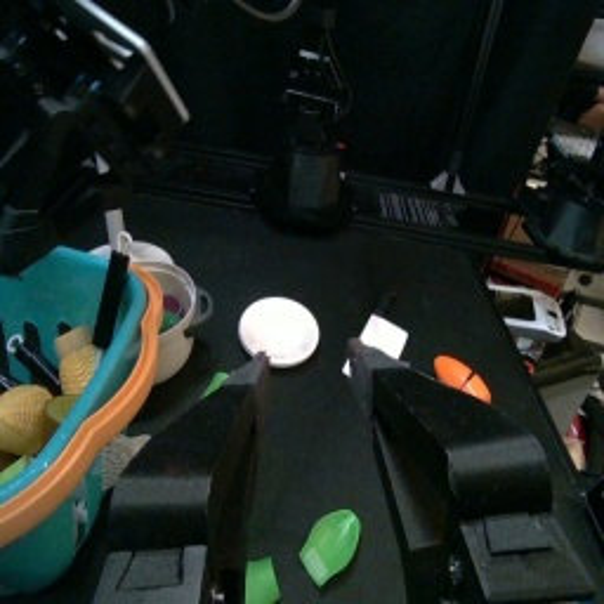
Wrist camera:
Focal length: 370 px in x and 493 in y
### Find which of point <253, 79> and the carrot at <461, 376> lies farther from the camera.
Point <253, 79>.

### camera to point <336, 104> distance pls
571 millimeters.

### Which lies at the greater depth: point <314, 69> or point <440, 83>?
Point <440, 83>.

